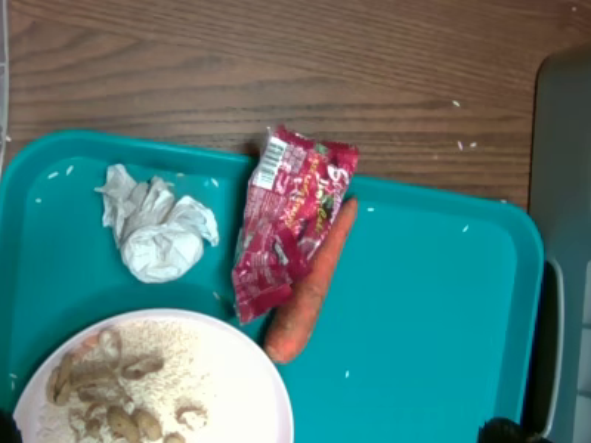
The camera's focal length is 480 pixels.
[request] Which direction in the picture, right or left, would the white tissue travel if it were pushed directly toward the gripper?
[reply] right
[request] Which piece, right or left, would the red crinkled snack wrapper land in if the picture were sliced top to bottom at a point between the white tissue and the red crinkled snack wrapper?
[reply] right
